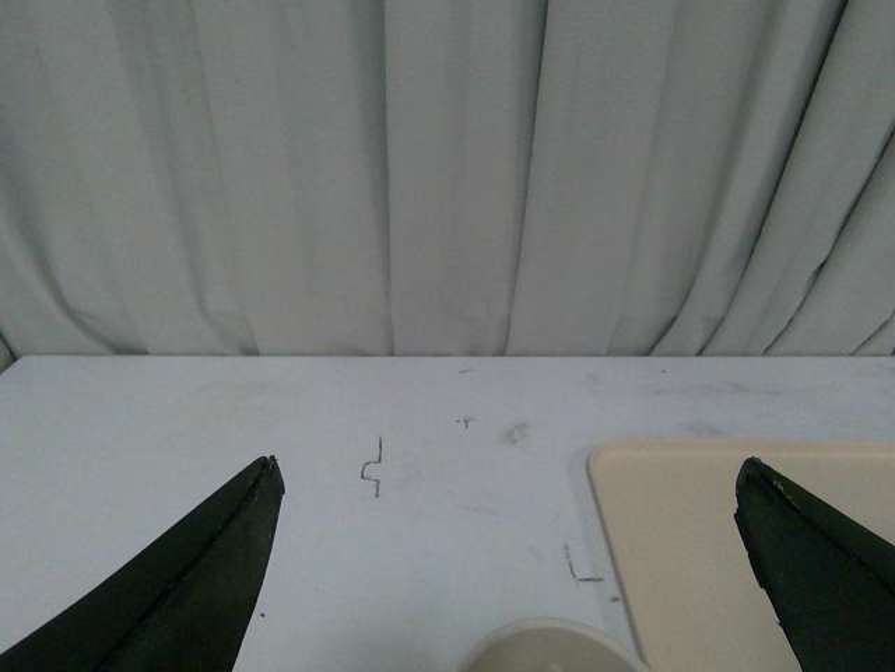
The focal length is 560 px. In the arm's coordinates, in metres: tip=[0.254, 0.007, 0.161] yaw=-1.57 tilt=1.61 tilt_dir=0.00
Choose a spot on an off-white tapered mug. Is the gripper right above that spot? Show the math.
Off-white tapered mug: at (553, 647)
Going straight down, the gripper lands: below the picture
Error right in the picture: about 0.046 m
Error up in the picture: about 0.080 m
Picture right, in the arm's axes = (cos(yaw), sin(yaw)) = (cos(-1.57), sin(-1.57)) = (0.001, -1.000)
Picture up, in the arm's axes = (-sin(yaw), cos(yaw)) = (1.000, 0.001)
Move = error right * picture right + error up * picture up = 0.046 * (0.001, -1.000) + 0.080 * (1.000, 0.001) = (0.080, -0.046) m
New position = tip + move = (0.254, 0.007) + (0.080, -0.046) = (0.334, -0.039) m
Distance to move = sqrt(0.080^2 + (-0.046)^2) = 0.092 m
Lined up (within 0.02 m)? 0.092 >= 0.02, so no
